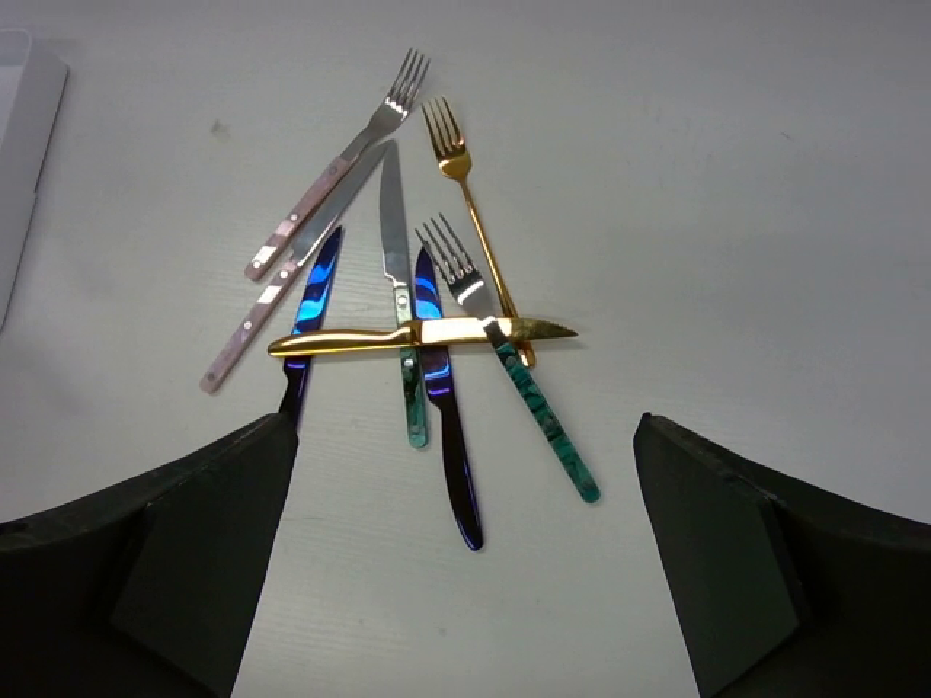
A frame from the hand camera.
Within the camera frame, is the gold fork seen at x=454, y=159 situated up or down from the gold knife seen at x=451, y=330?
Up.
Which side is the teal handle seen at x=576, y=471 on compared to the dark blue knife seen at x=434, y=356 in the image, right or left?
Right.
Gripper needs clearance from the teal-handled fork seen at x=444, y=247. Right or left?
Right.
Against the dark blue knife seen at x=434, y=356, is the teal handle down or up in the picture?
Down.
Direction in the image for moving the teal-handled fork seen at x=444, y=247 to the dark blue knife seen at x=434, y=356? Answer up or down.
Down.
